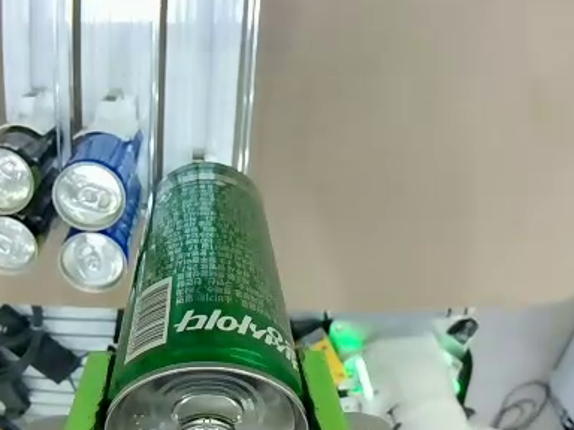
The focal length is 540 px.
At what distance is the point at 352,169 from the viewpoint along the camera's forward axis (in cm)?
53.5

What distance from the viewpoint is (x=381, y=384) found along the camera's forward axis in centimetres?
74.6

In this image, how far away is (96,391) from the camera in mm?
115

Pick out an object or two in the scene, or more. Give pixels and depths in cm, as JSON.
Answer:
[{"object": "can", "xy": [204, 293], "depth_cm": 13.6}]

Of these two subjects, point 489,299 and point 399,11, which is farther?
point 489,299

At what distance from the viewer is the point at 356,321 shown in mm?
804

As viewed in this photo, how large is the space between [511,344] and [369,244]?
1643 mm

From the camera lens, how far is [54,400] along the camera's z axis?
794 millimetres

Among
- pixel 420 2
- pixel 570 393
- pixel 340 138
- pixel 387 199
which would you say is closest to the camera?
pixel 420 2

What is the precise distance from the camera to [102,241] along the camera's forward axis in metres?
0.374

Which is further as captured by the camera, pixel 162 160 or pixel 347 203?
pixel 347 203

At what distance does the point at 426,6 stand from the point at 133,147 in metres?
0.296

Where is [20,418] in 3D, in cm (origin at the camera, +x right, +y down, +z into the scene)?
(-44.2, 35.0, 79.9)

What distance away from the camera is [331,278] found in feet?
1.927

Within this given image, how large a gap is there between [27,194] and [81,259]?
0.063 m

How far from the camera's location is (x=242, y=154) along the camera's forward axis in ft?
1.673

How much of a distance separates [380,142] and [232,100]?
15.1 centimetres

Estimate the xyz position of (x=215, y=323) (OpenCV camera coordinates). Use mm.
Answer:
(-16, 25, 126)
